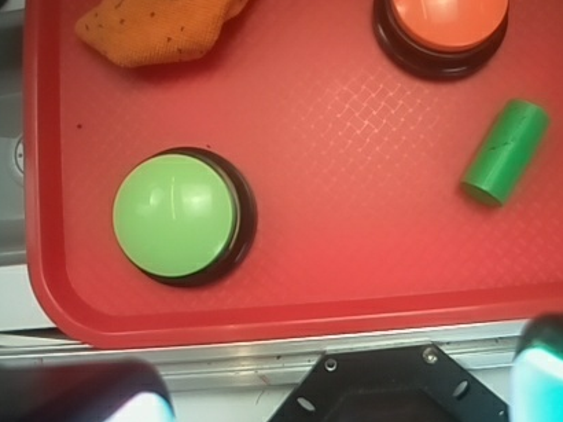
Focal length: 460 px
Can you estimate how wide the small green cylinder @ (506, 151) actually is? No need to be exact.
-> 3 cm.
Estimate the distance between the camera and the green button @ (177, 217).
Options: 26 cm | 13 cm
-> 26 cm
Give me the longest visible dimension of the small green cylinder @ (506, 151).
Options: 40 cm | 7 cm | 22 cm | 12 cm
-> 7 cm
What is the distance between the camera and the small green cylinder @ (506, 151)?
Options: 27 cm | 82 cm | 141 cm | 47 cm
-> 27 cm
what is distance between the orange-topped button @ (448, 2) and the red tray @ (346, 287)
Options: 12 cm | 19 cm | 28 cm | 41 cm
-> 19 cm
